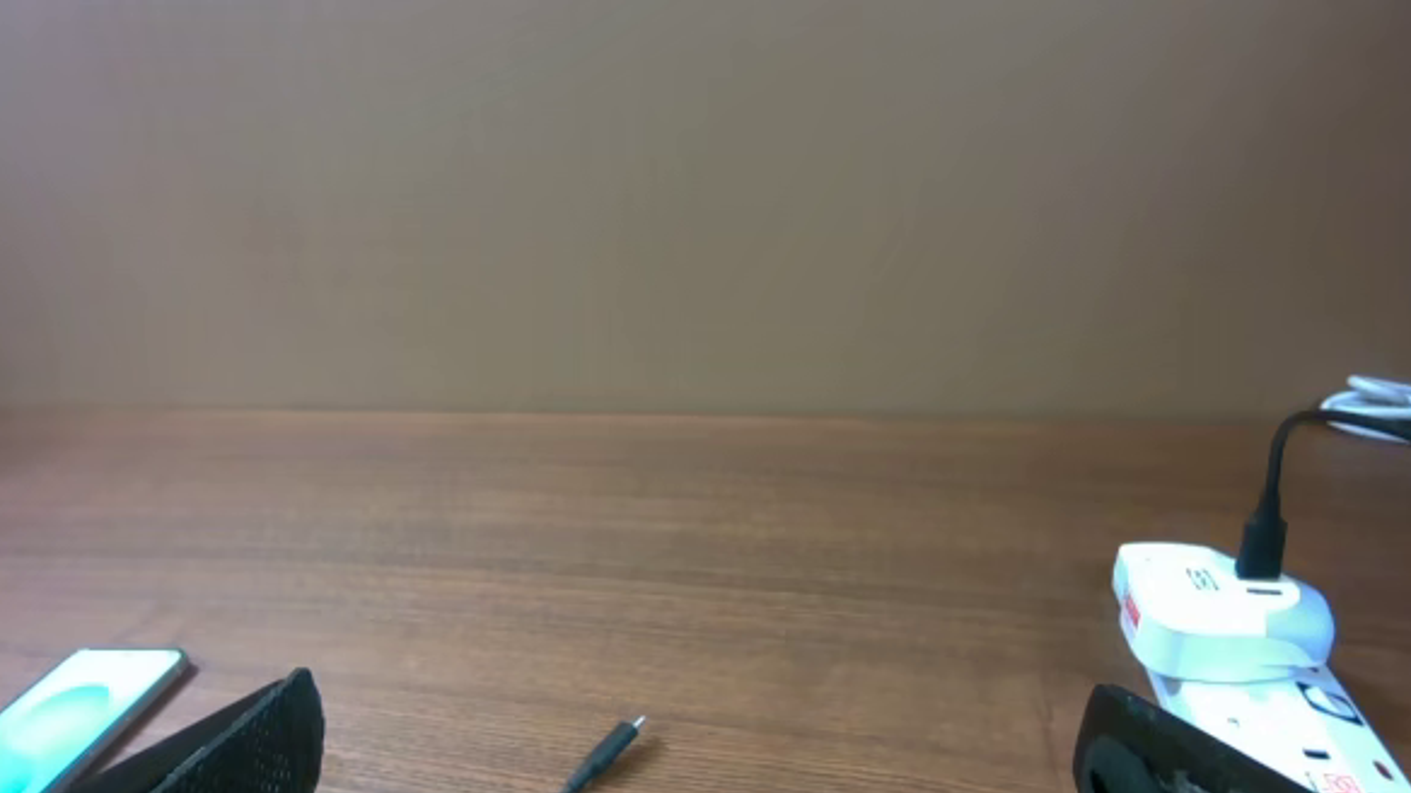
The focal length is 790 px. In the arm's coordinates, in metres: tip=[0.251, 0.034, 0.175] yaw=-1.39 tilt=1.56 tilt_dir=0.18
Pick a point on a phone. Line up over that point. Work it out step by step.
Phone: at (61, 724)
Spot straight below the gripper: below the picture
Gap right in the picture ~ -0.311 m
Gap up in the picture ~ 0.197 m
Picture right, in the arm's axes = (cos(yaw), sin(yaw)) = (cos(-1.39), sin(-1.39)) = (0.180, -0.984)
Picture up, in the arm's axes = (-sin(yaw), cos(yaw)) = (0.984, 0.180)
Move = gap right * picture right + gap up * picture up = -0.311 * (0.180, -0.984) + 0.197 * (0.984, 0.180) = (0.138, 0.341) m
New position = tip + move = (0.251, 0.034) + (0.138, 0.341) = (0.389, 0.375) m
Distance to move = sqrt(0.138**2 + 0.341**2) = 0.368 m
Lined up before moving (within 0.02 m)? 0.368 >= 0.02, so no
